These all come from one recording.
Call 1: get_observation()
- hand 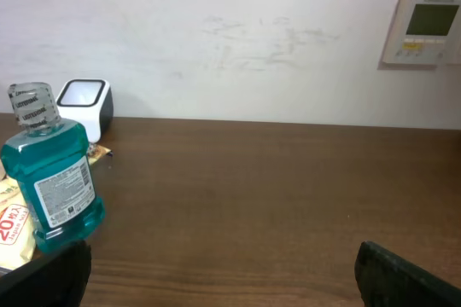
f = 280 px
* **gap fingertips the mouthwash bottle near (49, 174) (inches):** 8.9
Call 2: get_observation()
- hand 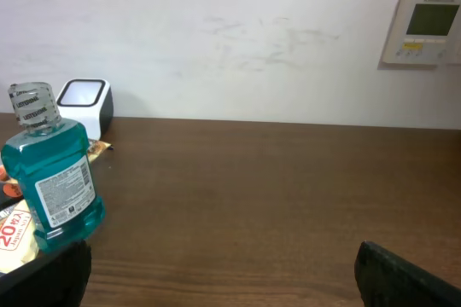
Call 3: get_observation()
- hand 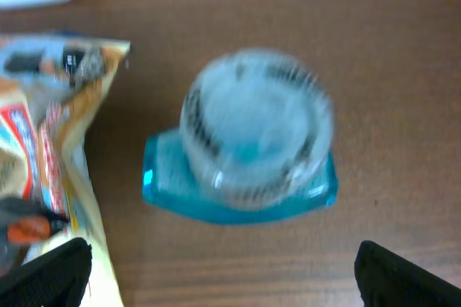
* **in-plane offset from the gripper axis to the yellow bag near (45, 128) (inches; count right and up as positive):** -4.0, 0.7
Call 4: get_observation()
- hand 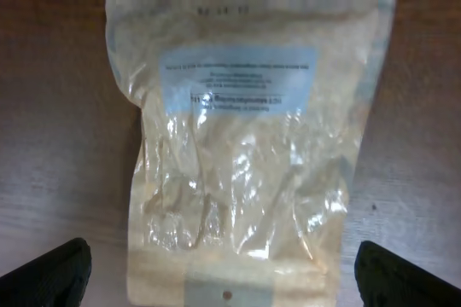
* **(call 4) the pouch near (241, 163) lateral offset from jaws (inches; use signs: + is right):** 0.5
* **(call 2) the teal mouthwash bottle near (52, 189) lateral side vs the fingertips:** left
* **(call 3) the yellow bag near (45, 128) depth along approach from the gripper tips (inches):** 3.1
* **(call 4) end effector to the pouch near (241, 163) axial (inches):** 3.7
